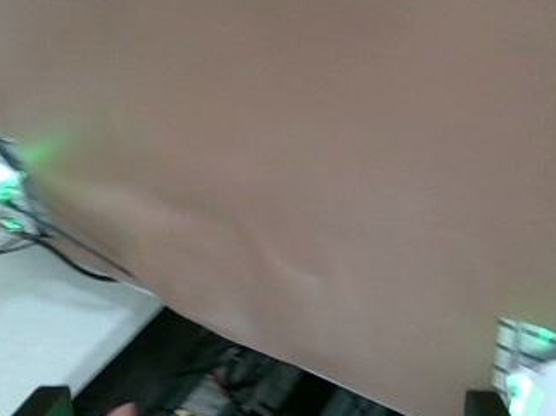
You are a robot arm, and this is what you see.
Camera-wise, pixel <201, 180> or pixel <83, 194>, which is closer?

pixel <201, 180>

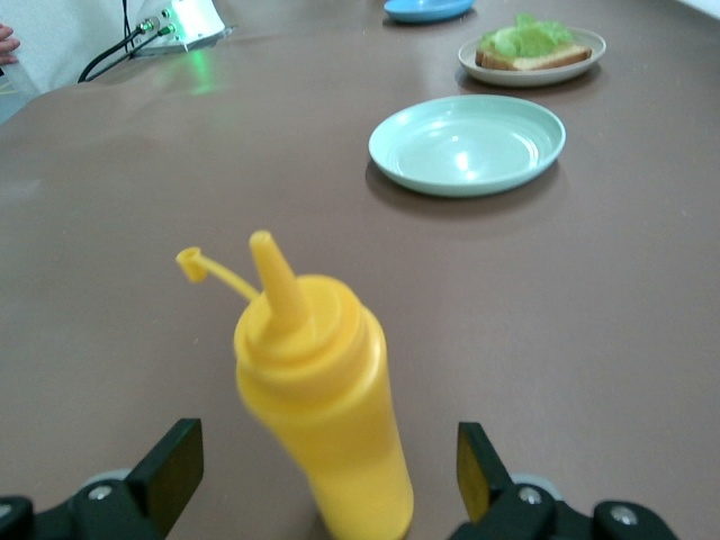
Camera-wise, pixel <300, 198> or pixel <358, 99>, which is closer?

pixel <300, 198>

